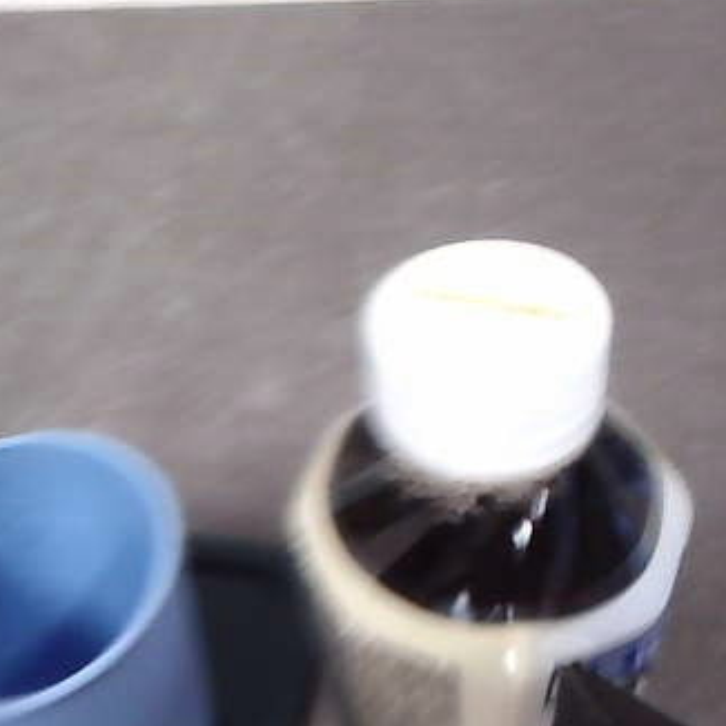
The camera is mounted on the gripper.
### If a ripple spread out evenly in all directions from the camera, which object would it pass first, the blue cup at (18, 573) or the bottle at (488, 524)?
the bottle

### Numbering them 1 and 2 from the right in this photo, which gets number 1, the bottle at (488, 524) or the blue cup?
the bottle

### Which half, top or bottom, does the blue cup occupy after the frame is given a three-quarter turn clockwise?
bottom

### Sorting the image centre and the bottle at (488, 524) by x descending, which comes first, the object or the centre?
the object

